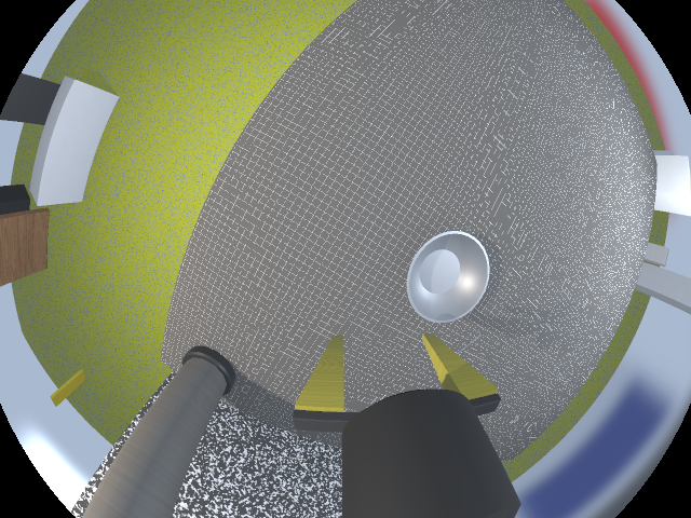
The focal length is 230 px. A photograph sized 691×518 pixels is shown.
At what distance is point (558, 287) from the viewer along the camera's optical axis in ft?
0.976

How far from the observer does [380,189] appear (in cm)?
25.2

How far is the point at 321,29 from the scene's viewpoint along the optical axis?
2.192 feet

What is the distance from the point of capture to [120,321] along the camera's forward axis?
0.920 metres

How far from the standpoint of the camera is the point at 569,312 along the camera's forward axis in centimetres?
31.4

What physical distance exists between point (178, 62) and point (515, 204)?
145.3cm

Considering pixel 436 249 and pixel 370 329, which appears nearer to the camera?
pixel 436 249

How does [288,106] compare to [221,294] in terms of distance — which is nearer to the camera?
[288,106]

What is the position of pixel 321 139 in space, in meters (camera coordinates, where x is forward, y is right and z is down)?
(0.237, -0.027, -0.134)

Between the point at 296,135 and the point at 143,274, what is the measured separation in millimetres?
1184

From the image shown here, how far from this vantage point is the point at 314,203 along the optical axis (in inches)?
9.94

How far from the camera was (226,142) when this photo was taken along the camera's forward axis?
30.41 inches

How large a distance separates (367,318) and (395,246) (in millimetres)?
97

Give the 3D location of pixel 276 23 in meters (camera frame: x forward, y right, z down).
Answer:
(0.642, -0.316, -1.087)

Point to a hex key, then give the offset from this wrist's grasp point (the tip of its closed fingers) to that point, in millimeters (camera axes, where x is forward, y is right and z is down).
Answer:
(471, 341), offset (143, 163, 69)

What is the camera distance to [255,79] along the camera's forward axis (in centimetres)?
71.5

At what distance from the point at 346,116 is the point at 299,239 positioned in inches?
6.02

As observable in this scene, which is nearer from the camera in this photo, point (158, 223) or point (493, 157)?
point (493, 157)

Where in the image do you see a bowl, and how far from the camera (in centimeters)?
(447, 276), 27.5 centimeters
